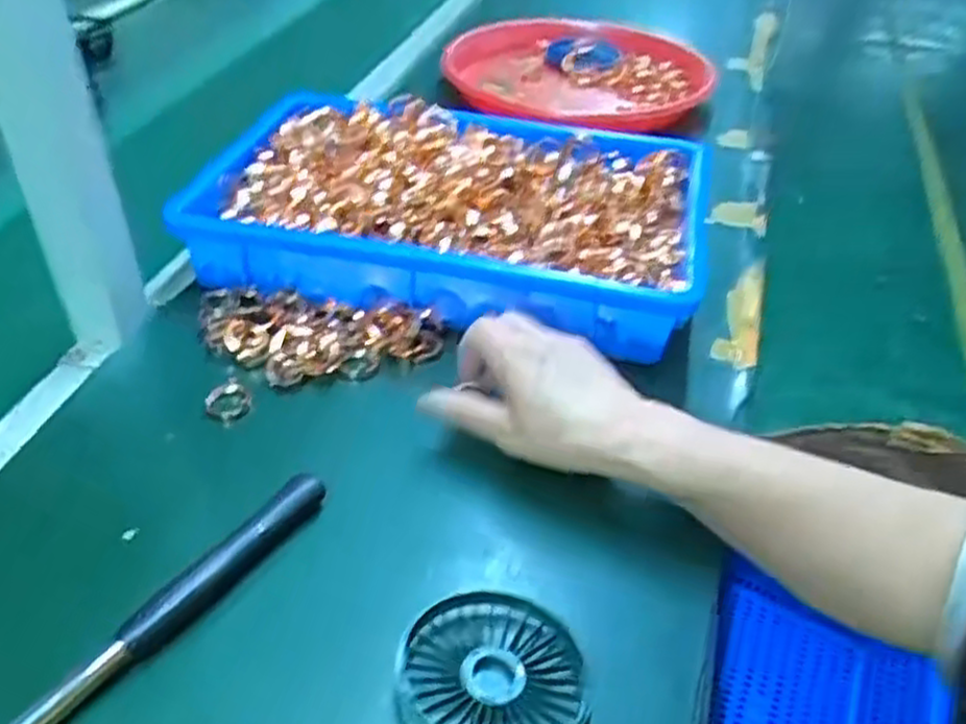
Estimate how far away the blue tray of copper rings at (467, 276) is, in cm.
62.5
